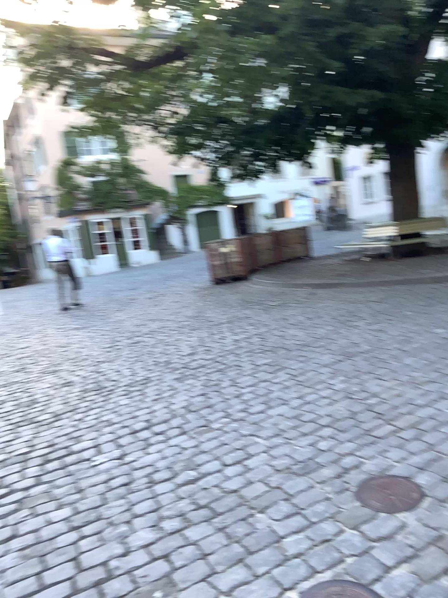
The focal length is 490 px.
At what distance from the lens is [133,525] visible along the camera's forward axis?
230 cm

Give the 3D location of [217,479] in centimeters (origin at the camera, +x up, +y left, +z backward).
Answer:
(-98, 3, -261)

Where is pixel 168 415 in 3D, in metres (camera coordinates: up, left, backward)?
(-0.89, 0.40, -3.58)

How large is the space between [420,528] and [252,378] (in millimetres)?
2231

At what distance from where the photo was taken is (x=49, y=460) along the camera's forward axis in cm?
312

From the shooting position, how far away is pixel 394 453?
2623 mm

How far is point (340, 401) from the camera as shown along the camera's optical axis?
340cm

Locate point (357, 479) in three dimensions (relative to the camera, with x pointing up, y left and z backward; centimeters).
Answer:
(-91, -66, -241)

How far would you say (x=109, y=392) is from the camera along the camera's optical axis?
14.2 feet

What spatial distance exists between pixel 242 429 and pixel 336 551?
4.23 feet

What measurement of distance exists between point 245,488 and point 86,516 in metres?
0.79

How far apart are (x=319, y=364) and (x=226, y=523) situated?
2266mm

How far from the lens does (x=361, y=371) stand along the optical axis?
156 inches

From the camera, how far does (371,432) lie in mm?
2891

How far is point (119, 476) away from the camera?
9.15 ft

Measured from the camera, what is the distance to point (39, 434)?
3561mm
